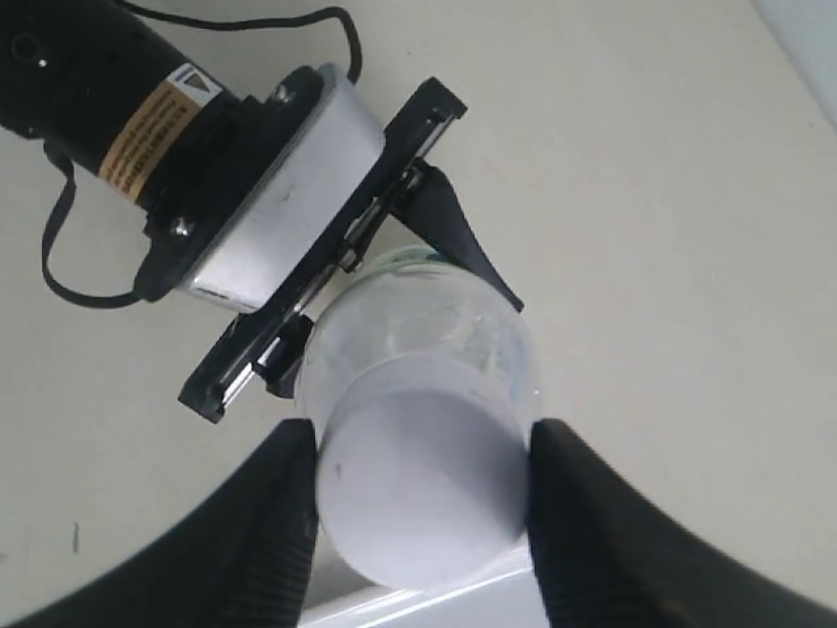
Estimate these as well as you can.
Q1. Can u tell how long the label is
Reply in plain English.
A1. Judging from the image, the label is about 51 millimetres long.

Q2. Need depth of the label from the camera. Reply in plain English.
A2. The photo places the label at a depth of 224 millimetres.

